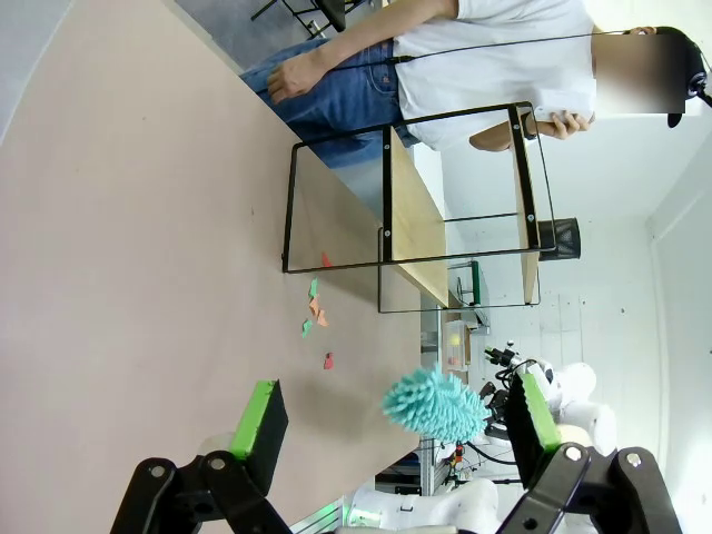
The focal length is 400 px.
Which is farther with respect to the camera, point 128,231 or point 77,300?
point 128,231

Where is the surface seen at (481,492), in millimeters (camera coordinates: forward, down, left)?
(926, 582, -332)

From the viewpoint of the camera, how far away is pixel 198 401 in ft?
1.242

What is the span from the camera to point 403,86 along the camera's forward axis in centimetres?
73.8

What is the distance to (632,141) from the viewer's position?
2115mm

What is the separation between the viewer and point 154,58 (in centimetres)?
33.9

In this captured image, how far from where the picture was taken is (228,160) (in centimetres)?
45.6

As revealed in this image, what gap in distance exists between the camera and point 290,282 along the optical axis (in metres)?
0.573

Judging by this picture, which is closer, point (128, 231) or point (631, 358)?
point (128, 231)

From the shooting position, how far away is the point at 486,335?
349.2cm

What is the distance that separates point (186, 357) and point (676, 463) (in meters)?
3.666

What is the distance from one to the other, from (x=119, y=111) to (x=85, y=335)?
0.661 feet

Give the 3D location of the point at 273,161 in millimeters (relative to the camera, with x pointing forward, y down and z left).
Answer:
(550, -158, 118)

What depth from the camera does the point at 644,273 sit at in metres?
3.009

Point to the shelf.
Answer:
(414,213)

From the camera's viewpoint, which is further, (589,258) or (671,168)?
(589,258)

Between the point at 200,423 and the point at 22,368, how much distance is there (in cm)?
20.4

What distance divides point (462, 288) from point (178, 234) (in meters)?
2.421
